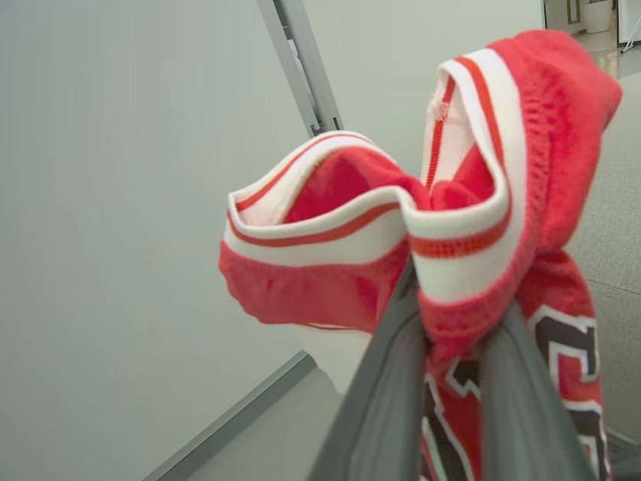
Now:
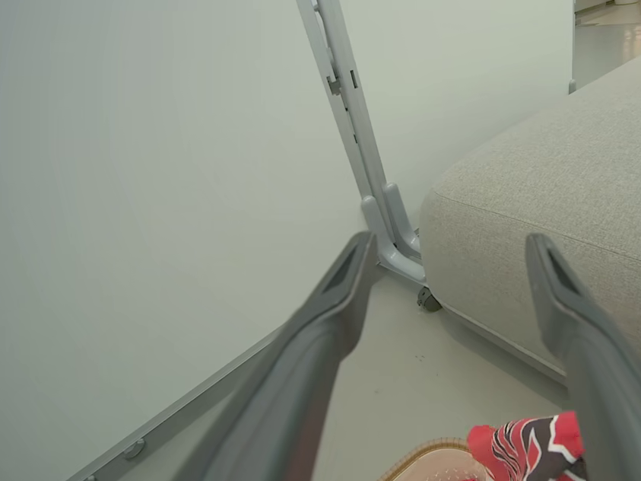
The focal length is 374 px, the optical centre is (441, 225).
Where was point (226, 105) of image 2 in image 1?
[214, 158]
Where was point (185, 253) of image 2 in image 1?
[175, 305]
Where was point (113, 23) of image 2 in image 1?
[102, 88]
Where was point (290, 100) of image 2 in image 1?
[276, 149]
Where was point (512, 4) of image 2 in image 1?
[485, 45]
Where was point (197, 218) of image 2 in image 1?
[187, 269]
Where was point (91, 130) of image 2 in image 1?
[81, 191]
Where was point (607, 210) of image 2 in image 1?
[584, 240]
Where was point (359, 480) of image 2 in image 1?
out of view
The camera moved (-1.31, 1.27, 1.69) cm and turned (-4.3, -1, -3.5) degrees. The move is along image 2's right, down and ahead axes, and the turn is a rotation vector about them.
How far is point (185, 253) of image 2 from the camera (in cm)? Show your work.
Match in image 1: (175, 305)
Lens distortion: too large to triangulate
Depth ≈ 58.8 cm
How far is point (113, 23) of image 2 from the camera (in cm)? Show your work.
Match in image 1: (102, 88)
Lens distortion: too large to triangulate
Depth ≈ 45.3 cm
